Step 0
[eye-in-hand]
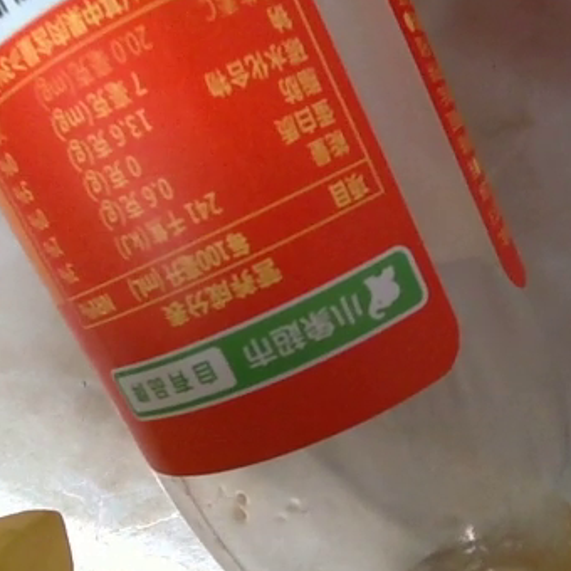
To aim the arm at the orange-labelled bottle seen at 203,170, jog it 1 centimetre left and 6 centimetres up.
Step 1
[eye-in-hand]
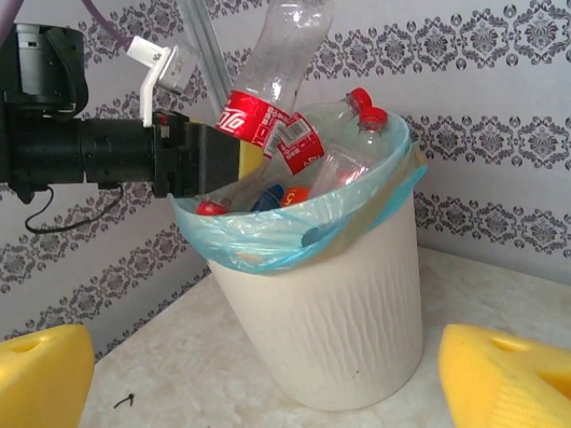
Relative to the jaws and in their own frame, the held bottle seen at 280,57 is 2 centimetres right, 1 centimetre up and 35 centimetres forward.
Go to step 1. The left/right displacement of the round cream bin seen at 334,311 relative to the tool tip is 7 centimetres right.
